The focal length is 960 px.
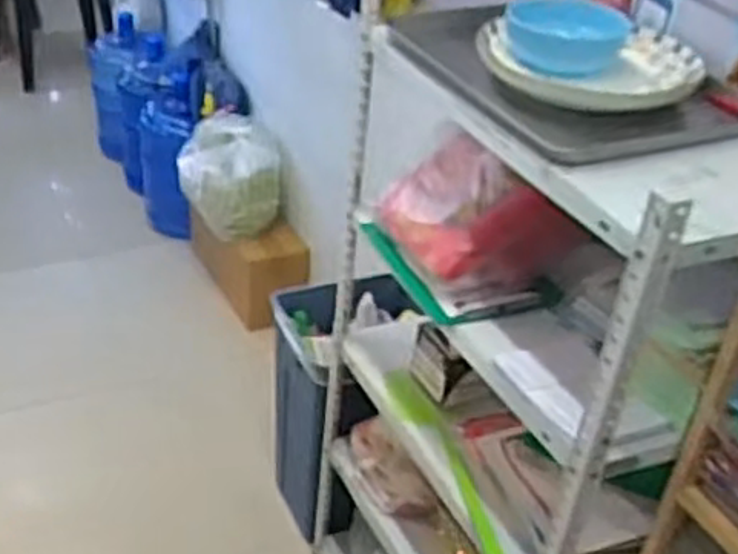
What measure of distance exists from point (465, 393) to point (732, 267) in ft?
1.604

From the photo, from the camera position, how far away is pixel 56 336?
7.918 feet

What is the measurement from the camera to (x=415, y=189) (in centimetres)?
125.7

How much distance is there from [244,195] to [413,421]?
99.5 centimetres

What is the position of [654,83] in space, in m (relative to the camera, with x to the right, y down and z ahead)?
(0.301, -0.204, 1.077)

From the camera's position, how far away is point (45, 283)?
2553 millimetres

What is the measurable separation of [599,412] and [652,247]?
7.86 inches

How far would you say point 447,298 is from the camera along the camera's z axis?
1197 millimetres

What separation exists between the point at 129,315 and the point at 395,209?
4.391 feet

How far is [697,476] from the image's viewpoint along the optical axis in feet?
3.386

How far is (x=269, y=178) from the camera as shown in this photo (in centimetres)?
225.2

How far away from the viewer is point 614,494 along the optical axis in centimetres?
117.0

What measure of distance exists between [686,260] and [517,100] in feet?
1.192

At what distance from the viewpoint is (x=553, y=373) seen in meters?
1.110

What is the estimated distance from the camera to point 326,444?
168.0 centimetres

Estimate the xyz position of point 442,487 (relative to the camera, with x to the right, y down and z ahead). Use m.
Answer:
(0.099, 0.297, 1.341)

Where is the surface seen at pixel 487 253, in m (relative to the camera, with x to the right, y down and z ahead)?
(0.140, -0.025, 1.195)

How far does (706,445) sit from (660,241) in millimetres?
277
